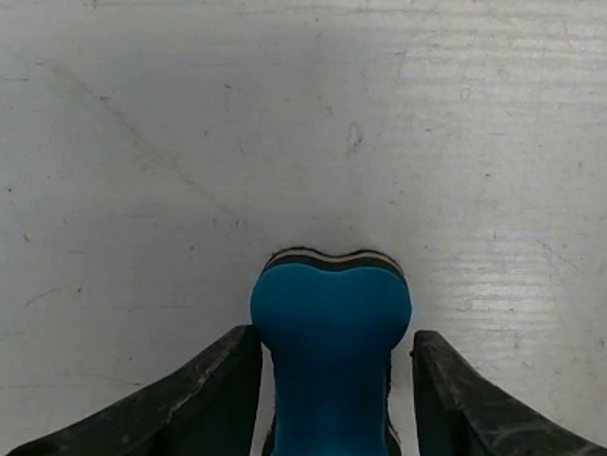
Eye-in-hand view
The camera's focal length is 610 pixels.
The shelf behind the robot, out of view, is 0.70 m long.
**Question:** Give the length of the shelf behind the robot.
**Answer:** 0.70 m

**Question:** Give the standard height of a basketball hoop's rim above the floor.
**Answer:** About 3.05 m (10 feet)

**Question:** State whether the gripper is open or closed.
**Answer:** The gripper is open, with its two fingers spread apart.

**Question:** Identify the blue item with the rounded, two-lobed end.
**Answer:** It looks like an eraser with a blue top and dark and light layers underneath.

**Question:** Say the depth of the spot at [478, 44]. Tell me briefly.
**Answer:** Close to 14.8 centimetres.

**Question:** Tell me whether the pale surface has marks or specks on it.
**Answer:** Yes, it does.

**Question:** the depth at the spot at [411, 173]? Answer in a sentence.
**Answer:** It's about 15.5 centimetres away.

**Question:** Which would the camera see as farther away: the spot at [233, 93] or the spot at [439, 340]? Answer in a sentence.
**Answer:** The spot at [233, 93] is further away.

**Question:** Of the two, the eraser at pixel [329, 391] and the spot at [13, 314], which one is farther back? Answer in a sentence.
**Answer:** The spot at [13, 314], it's more distant.

